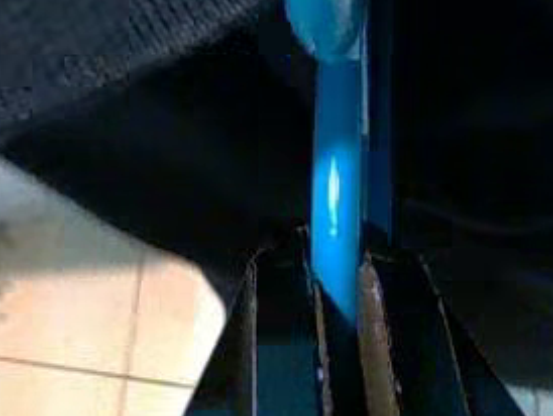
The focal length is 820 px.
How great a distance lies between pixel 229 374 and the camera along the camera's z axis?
3.18 inches

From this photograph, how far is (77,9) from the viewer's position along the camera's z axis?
8.2cm

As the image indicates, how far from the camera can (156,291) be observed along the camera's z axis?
3.286 feet

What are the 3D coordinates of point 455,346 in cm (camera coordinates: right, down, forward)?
(1.7, 1.3, 8.2)

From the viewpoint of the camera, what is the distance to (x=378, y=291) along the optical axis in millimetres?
88

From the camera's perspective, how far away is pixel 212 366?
8.0cm

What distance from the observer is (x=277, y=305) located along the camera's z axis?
0.288ft

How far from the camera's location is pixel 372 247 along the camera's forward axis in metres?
0.097

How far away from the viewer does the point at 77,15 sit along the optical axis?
0.082 meters

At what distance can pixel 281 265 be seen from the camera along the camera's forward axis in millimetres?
94
